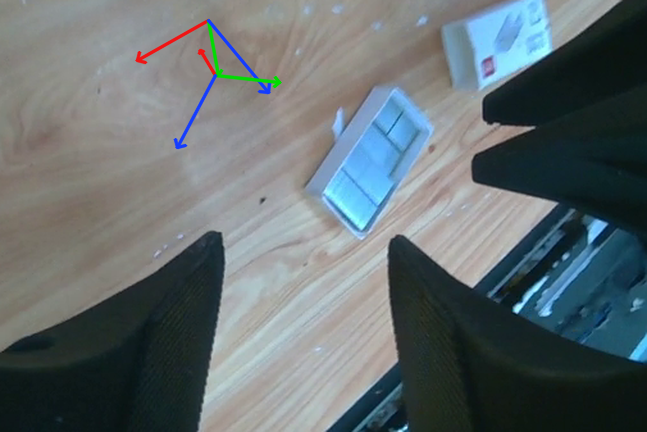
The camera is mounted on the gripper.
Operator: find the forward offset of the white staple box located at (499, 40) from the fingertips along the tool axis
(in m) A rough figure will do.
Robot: 0.13
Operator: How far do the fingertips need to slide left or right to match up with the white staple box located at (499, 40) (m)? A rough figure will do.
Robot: right 0.09
